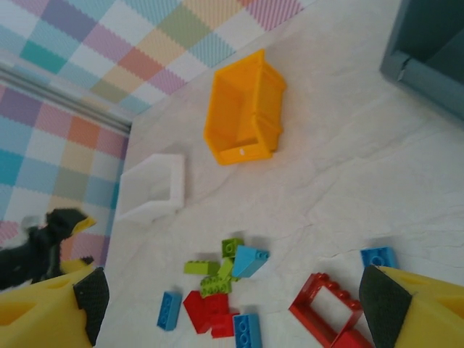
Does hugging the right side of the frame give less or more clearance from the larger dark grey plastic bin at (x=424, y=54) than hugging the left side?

less

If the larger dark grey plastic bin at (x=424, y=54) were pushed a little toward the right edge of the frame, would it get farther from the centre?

yes

